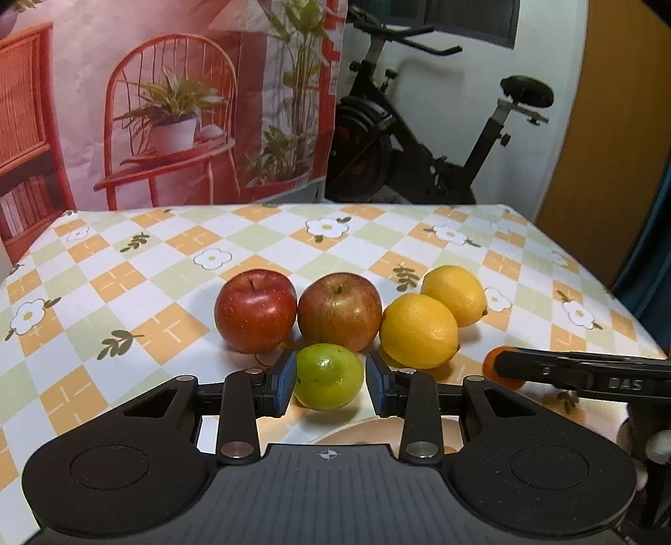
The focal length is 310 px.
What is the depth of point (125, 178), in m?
0.651
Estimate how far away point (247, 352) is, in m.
0.224
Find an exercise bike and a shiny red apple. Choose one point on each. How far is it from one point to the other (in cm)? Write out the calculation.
Exercise bike: at (362, 163), depth: about 132.1 cm
Shiny red apple: at (255, 307), depth: about 21.0 cm
Difference across the image: about 58.4 cm
Depth difference = 132.1 - 21.0 = 111.1 cm
Straight-line distance = sqrt(difference across the image^2 + depth difference^2) = sqrt(58.4^2 + 111.1^2) = 125.5 cm
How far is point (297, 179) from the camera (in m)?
1.215
